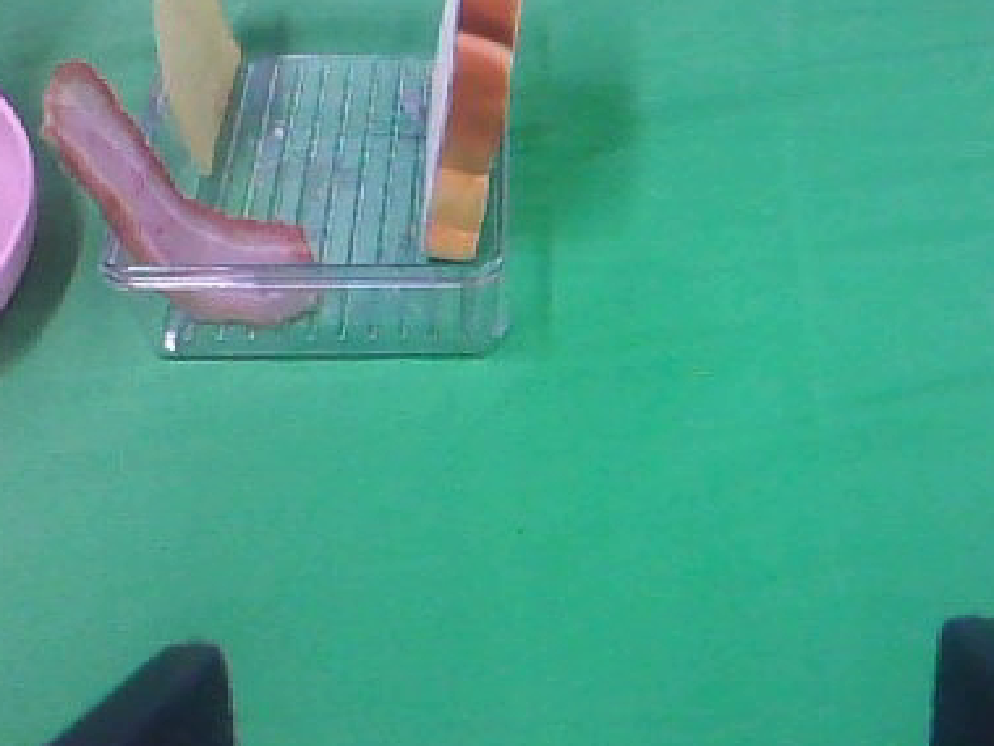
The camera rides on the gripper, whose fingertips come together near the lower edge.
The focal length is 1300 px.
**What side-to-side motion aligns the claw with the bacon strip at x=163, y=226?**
It comes to 13.1 cm left.

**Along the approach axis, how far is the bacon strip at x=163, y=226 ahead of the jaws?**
Estimated 33.9 cm.

